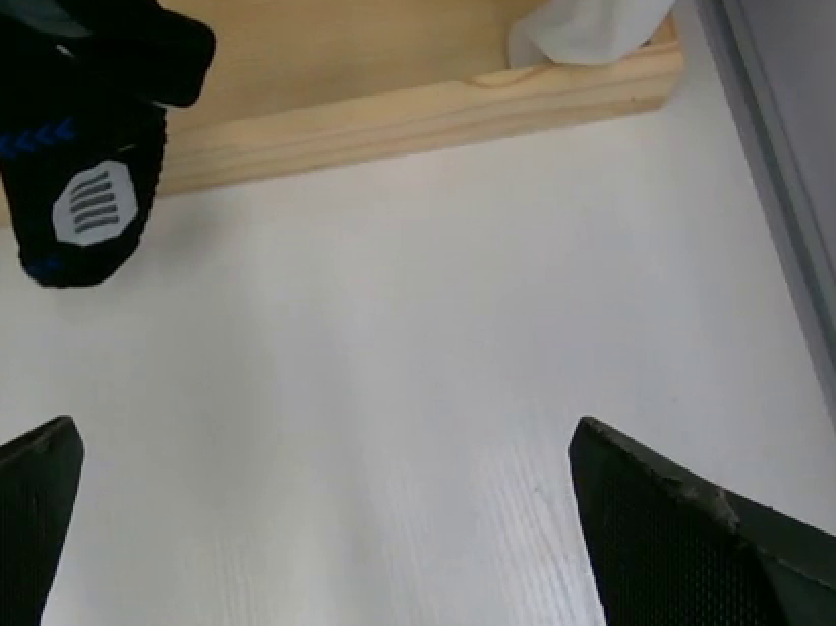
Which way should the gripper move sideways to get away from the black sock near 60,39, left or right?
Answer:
Right.
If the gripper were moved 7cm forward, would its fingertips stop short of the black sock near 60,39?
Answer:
Yes.
